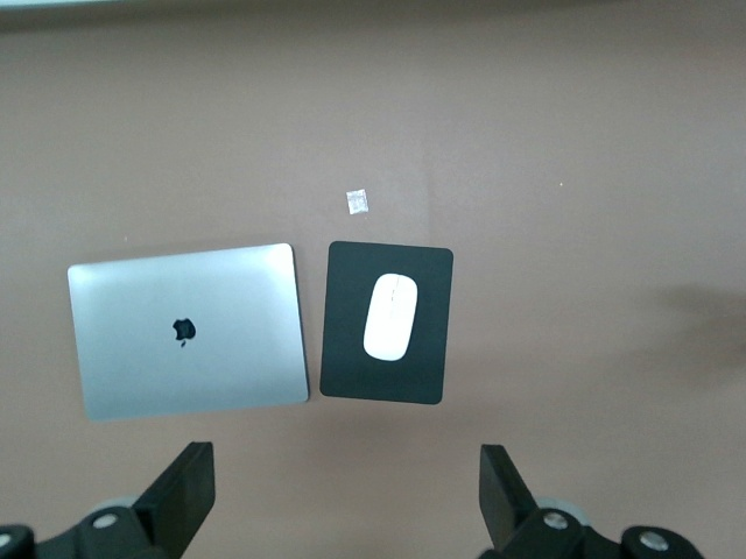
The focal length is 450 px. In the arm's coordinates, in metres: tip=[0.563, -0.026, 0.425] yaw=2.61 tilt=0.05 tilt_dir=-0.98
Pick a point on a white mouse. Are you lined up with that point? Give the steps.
White mouse: at (392, 308)
Where the gripper would land: (383, 309)
Gap right in the picture ≈ 0.012 m
Gap up in the picture ≈ 0.002 m
Picture right, in the arm's axes = (cos(yaw), sin(yaw)) = (cos(2.61), sin(2.61)) = (-0.862, 0.507)
Picture up, in the arm's axes = (-sin(yaw), cos(yaw)) = (-0.507, -0.862)
Move = gap right × picture right + gap up × picture up = 0.012 × (-0.862, 0.507) + 0.002 × (-0.507, -0.862) = (-0.011, 0.004) m
New position = tip + move = (0.563, -0.026) + (-0.011, 0.004) = (0.552, -0.022) m
Distance to move = √((-0.011)² + 0.004²) = 0.012 m
Lined up (within 0.02 m)? 0.012 < 0.02, so yes
